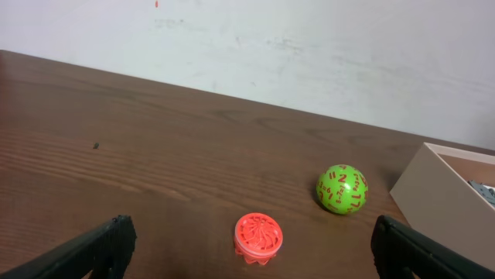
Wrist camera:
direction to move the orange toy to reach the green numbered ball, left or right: right
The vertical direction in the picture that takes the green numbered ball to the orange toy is down.
